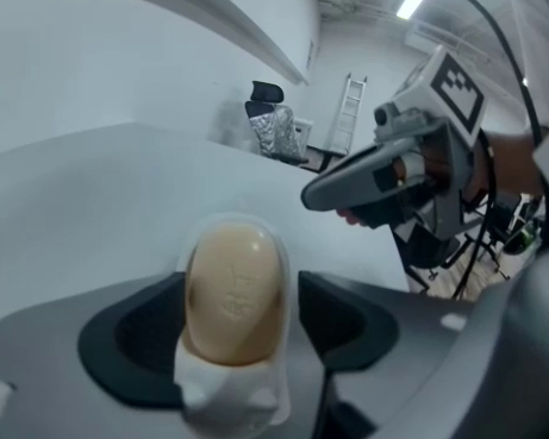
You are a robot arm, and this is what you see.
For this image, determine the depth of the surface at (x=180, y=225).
19.9 cm
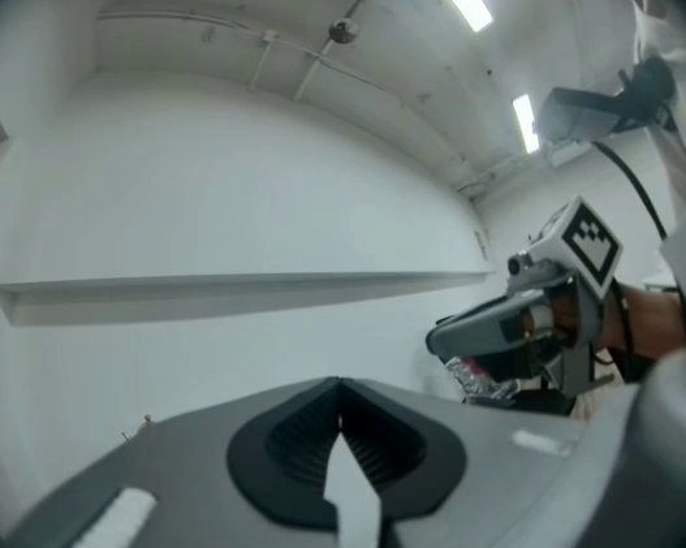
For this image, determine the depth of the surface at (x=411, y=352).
135.9 cm
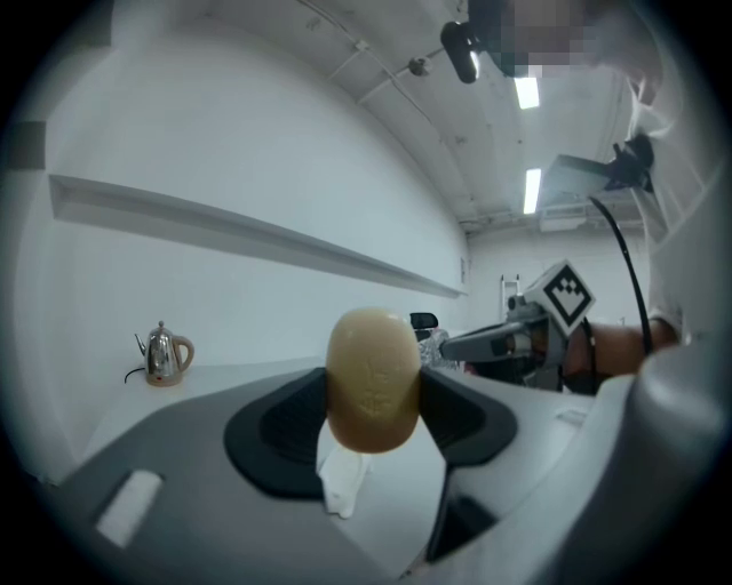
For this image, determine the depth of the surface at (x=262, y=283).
81.2 cm
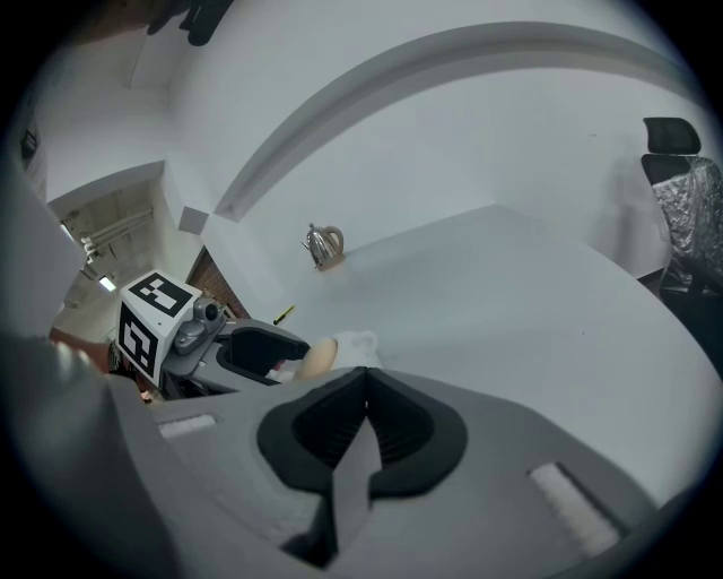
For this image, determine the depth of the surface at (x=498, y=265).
26.6 cm
